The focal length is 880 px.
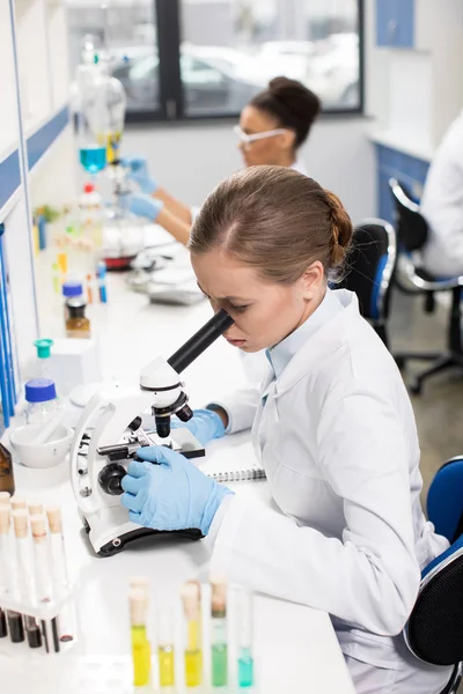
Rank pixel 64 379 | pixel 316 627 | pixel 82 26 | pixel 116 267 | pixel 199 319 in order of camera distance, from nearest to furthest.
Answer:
pixel 316 627
pixel 64 379
pixel 199 319
pixel 116 267
pixel 82 26

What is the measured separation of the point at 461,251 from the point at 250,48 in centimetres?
263

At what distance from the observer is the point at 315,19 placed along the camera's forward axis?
5445 mm

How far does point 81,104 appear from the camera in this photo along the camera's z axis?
3271 mm

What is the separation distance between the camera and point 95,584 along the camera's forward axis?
1.17m

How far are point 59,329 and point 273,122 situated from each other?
3.81 ft

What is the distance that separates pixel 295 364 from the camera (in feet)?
4.12

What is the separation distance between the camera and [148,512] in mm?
1180

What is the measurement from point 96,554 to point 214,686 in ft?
1.15

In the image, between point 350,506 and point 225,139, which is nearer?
point 350,506

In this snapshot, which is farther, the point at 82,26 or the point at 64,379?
the point at 82,26

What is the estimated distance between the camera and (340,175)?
18.2 ft

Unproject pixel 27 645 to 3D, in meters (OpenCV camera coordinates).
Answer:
(-0.25, 0.36, 1.06)

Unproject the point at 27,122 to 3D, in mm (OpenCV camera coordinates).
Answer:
(-508, -560, 2189)

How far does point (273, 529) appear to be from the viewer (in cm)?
115

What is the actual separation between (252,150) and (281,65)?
2808mm

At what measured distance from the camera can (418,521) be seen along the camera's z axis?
135 centimetres

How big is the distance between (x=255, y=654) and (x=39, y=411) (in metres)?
0.69

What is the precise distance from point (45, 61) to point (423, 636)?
2160 millimetres

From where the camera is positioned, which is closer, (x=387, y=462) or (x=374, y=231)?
(x=387, y=462)

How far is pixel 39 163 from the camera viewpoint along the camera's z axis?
86.0 inches

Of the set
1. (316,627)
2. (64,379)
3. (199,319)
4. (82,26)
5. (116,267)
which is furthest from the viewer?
(82,26)

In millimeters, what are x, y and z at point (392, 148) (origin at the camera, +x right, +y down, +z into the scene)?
(940, -1156, 5125)
